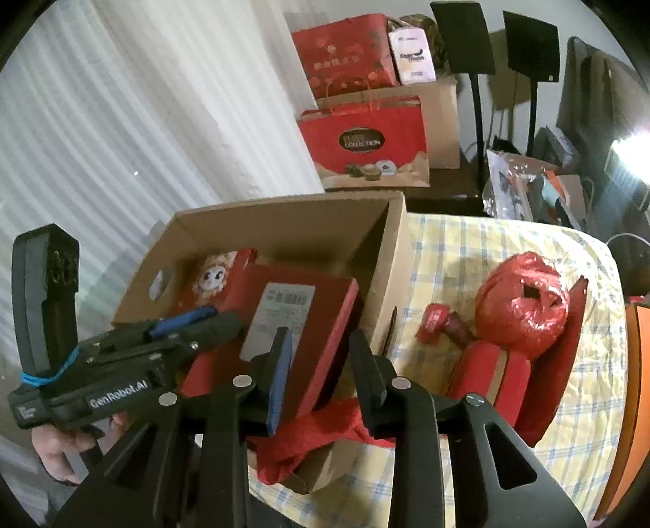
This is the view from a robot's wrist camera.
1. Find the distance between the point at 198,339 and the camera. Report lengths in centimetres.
13.2
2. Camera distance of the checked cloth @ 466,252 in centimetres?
26.8
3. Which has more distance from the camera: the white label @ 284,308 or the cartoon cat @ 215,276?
cartoon cat
